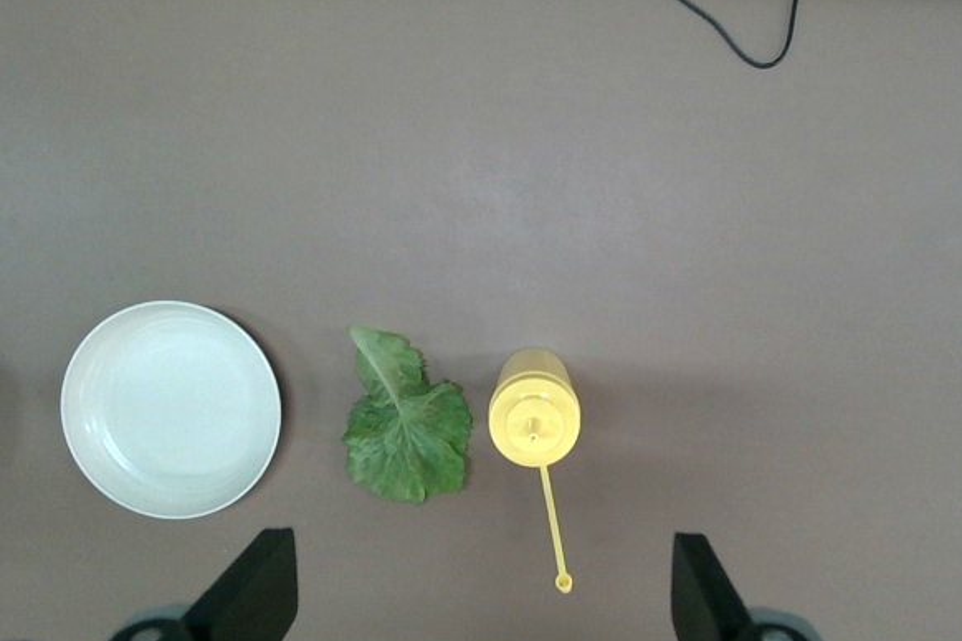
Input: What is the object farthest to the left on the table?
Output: It is a round white plate.
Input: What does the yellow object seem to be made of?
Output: It seems to be made of plastic.
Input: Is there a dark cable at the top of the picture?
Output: Yes, there is.
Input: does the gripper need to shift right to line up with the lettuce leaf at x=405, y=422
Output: No.
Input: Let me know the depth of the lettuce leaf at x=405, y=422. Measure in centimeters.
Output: 57.4 centimeters.
